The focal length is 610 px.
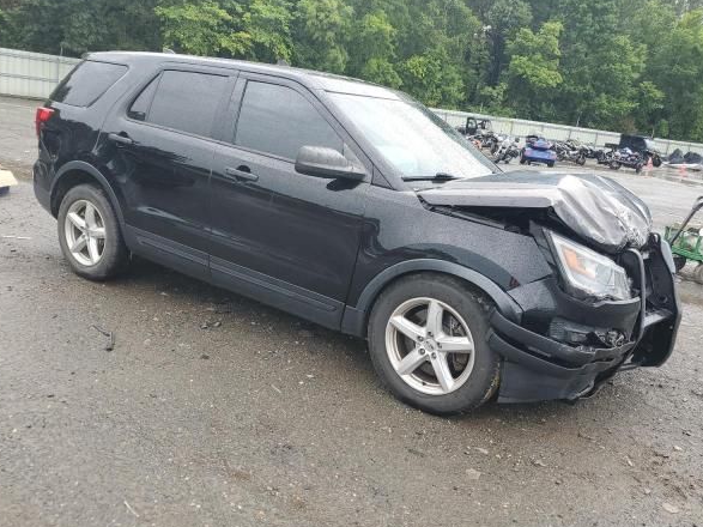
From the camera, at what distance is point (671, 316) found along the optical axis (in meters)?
3.77

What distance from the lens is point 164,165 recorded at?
14.3ft

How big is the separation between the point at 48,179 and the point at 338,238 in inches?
114

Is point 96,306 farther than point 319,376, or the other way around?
point 96,306

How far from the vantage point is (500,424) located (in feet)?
11.4

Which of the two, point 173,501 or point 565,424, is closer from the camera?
point 173,501

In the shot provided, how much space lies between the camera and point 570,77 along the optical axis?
195ft

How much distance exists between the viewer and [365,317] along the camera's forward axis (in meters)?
3.67

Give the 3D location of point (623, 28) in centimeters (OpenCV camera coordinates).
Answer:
(2910, -2519, 6523)

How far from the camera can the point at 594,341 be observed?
318 cm

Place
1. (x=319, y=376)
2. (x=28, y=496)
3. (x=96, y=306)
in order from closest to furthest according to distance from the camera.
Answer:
(x=28, y=496)
(x=319, y=376)
(x=96, y=306)

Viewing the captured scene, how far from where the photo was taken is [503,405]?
370cm

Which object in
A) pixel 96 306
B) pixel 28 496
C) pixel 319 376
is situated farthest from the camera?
pixel 96 306

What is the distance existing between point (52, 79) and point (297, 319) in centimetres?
3079

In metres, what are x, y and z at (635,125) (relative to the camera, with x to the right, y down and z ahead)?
(29.29, -14.28, 63.04)

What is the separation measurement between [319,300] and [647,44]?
73683 mm

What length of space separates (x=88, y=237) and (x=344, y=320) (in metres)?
2.46

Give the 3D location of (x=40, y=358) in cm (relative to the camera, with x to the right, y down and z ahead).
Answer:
(-185, 56, 361)

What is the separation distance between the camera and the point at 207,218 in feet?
13.7

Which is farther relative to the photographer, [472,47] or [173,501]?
[472,47]

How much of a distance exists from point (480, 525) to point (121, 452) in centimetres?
165

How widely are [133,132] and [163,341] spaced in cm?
164

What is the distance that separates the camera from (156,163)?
14.5 ft
